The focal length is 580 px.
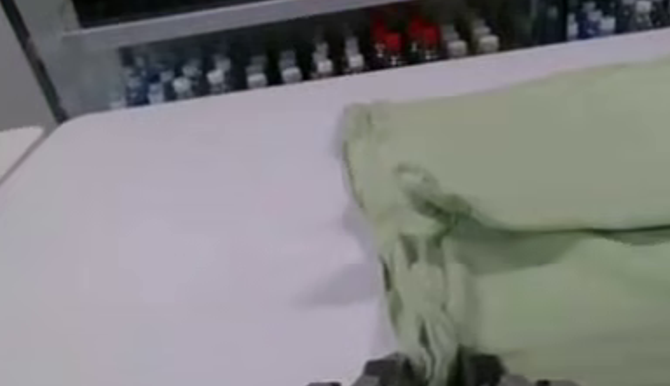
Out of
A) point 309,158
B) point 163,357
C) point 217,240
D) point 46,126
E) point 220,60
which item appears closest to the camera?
point 163,357

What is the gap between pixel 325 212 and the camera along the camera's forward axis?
1.145ft

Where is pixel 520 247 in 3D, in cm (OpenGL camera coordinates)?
(9.4, -2.7, -28.1)

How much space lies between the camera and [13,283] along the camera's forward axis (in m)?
0.340

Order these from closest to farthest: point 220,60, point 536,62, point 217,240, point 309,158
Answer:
point 217,240 < point 309,158 < point 536,62 < point 220,60

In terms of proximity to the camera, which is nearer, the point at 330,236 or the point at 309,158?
the point at 330,236

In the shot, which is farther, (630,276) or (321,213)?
(321,213)

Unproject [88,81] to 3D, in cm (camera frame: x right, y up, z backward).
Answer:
(-49.6, 22.4, -124.5)

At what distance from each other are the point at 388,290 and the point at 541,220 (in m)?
0.089

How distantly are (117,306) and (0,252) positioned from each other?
115 mm

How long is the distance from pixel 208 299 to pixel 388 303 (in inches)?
3.72

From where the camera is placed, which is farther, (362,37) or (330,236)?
(362,37)

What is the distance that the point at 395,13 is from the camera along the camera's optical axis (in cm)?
133.8

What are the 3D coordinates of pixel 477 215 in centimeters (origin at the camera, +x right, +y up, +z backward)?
(7.5, -1.2, -29.7)

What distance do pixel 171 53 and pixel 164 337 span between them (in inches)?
49.44

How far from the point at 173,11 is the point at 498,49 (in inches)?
25.99

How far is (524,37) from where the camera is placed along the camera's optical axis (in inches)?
45.57

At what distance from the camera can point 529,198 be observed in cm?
31.8

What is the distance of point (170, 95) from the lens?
1.276 metres

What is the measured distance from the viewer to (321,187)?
373 mm

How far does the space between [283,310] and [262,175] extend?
139mm

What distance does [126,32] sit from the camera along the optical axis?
116.8 centimetres

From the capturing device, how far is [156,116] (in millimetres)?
522
